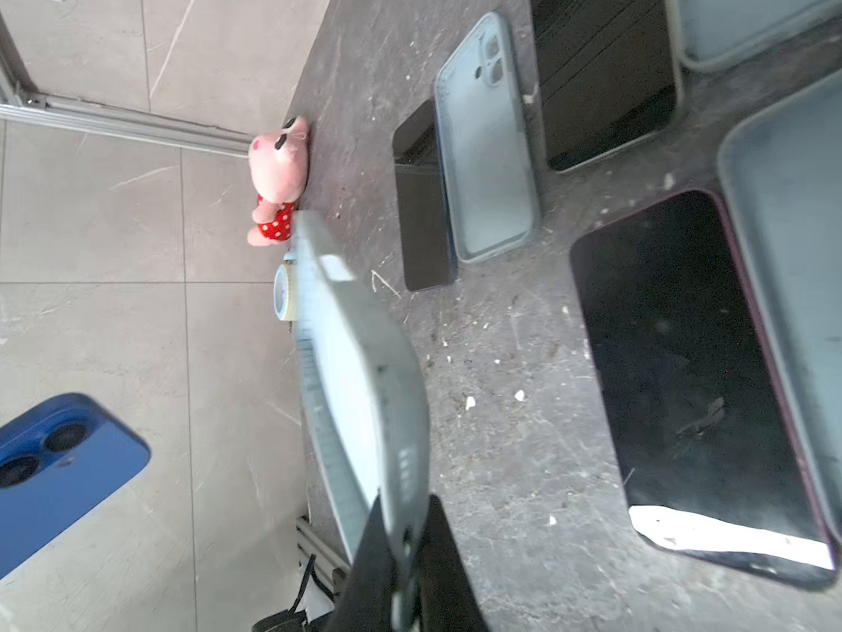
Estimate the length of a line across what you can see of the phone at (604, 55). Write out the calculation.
Real span ≈ 7.2 cm
Opposite edges: (538, 66), (670, 46)
Span in the image = √((670 − 538)² + (66 − 46)²) = 134 px
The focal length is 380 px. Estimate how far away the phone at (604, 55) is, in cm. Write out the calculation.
Depth = focal length × real span / span in the image = 380 × 7.2 / 134 = 20.4 cm
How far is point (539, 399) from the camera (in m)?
0.240
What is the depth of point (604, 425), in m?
0.204
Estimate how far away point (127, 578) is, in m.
0.589
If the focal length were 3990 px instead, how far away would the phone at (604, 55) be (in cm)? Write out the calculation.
Depth = focal length × real span / span in the image = 3990 × 7.2 / 134 = 214.4 cm
